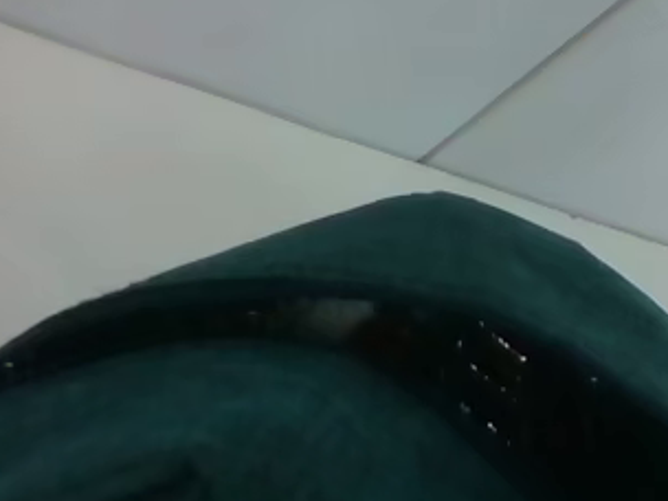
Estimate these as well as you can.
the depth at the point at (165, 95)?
Approximately 43.6 cm.
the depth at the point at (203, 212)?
Approximately 42.0 cm.
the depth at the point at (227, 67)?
Approximately 44.2 cm.
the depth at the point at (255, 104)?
Approximately 46.1 cm.
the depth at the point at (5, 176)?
Approximately 37.4 cm.
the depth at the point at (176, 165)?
Approximately 42.3 cm.
